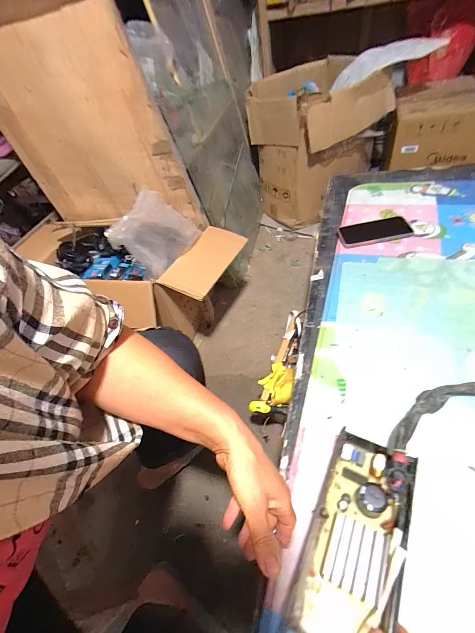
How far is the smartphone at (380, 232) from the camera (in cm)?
66.6
